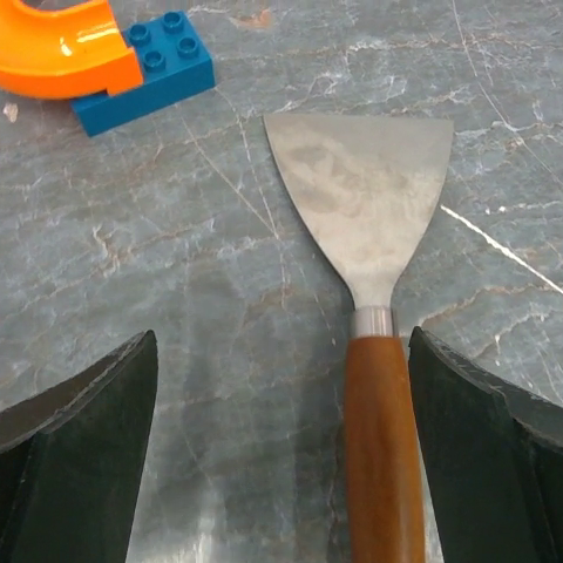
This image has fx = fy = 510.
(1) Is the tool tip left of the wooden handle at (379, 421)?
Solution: yes
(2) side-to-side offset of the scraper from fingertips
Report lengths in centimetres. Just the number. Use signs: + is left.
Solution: -3.3
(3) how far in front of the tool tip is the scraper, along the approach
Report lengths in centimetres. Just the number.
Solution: 10.3
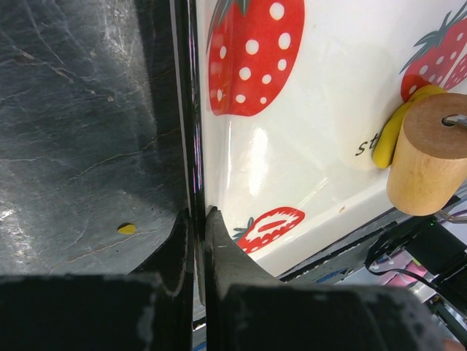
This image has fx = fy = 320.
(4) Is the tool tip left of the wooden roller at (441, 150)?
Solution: yes
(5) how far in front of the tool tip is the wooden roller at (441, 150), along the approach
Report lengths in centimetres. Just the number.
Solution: 3.3
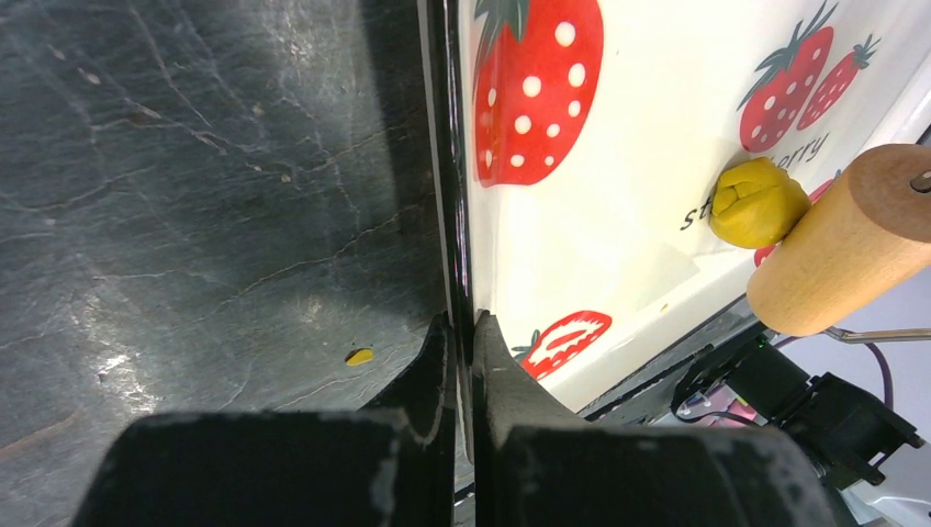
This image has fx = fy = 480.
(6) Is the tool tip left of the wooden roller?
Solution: yes
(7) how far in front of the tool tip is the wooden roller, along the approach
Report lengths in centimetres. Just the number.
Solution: 3.2
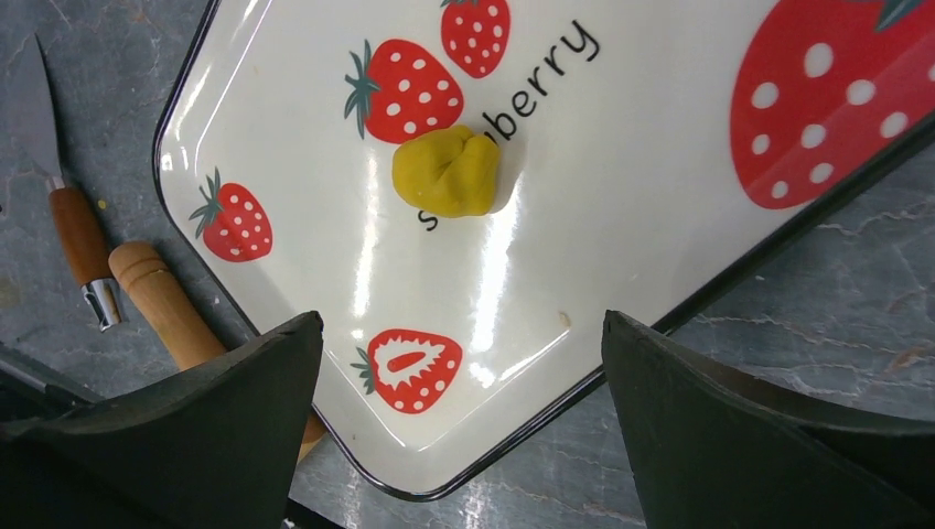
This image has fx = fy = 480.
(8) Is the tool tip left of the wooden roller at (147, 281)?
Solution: no
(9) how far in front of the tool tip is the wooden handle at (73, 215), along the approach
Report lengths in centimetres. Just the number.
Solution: 16.0
